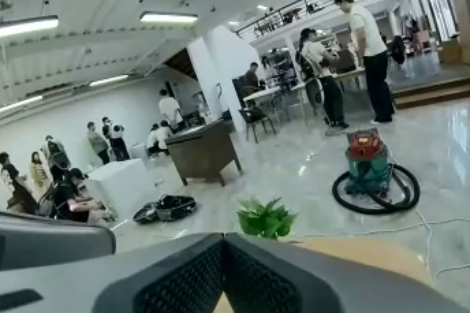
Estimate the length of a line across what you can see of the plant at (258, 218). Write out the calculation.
Real size ~ 16.1 cm
Opposite edges: (238, 218), (294, 218)
Apparent size = 294 - 238 = 56 px
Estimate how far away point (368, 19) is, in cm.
211.7
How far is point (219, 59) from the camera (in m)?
5.11
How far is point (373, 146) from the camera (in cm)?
131.5
